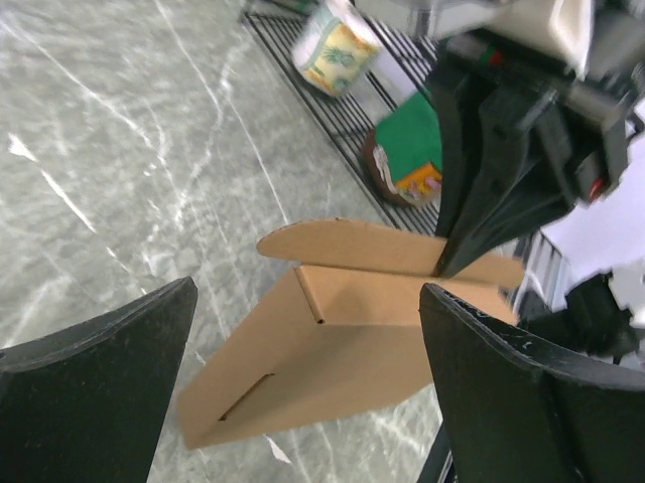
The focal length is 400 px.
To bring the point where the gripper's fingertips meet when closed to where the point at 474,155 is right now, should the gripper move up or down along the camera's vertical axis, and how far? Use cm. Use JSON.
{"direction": "up", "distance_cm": 5.9}

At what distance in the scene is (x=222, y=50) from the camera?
489mm

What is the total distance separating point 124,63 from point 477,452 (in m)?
0.444

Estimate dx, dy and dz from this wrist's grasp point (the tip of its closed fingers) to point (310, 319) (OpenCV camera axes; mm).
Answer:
(2, 14, 15)

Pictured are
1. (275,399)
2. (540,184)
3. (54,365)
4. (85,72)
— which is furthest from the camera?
(85,72)

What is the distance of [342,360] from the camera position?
204 millimetres

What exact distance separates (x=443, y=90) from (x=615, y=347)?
1.385 feet

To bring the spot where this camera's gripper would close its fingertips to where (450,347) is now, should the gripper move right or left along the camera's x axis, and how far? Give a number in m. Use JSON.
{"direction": "right", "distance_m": 0.043}

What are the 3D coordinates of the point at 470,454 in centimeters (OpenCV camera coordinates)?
(3.7, 5.3, 9.8)

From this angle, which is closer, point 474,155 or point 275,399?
point 474,155

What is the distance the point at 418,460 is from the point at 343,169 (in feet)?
1.092

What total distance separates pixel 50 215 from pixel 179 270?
0.099 meters

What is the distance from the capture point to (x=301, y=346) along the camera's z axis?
17.2cm

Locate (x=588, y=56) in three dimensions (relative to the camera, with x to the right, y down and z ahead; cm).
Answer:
(9.9, -7.0, 14.5)

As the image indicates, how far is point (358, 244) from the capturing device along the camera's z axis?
0.183 m

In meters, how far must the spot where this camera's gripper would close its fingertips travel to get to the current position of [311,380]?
0.088

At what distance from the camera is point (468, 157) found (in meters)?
0.185

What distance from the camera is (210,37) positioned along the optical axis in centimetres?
49.0

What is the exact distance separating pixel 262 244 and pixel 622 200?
0.733 meters

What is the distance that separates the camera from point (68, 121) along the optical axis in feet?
1.078

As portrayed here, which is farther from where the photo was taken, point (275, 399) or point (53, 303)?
point (53, 303)

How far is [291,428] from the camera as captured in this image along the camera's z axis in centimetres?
29.4

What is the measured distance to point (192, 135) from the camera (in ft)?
1.297

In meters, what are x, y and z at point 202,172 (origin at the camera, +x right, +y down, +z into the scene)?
(-0.115, -0.069, 0.379)

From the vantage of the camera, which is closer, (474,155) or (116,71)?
(474,155)

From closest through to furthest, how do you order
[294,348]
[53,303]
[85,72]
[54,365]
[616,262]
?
1. [54,365]
2. [294,348]
3. [53,303]
4. [85,72]
5. [616,262]

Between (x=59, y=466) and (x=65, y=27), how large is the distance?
17.13 inches
